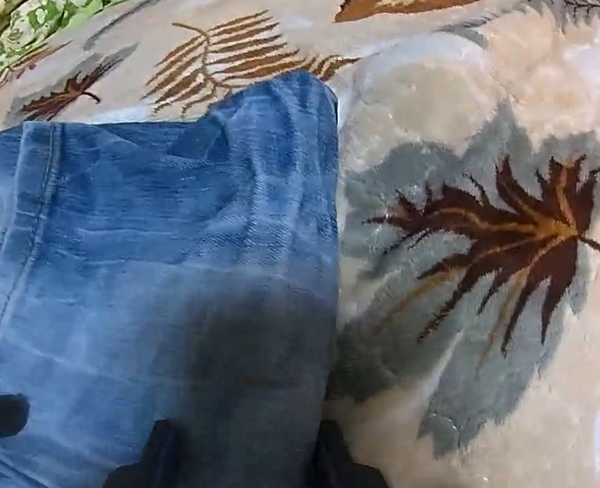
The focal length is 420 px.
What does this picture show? A piece of blue denim clothing lies on a plush beige blanket with a leaf pattern, with dark gripper parts at the bottom edge.
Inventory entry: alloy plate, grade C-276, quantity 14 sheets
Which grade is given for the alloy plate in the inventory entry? The alloy plate is listed as grade C-276.
Distance from the leaf blanket near 505,250 to the blue jeans near 152,262? (Unit: cm) No need to be exact. Format: JSON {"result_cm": 12}
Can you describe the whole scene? Faded blue denim is spread over a soft beige blanket decorated with brown, orange and grey leaves. A bit of green patterned fabric shows in the top left corner. Dark gripper parts reach in from the bottom, and a shadow falls across the denim.
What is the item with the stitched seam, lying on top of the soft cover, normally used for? Wearing as clothing
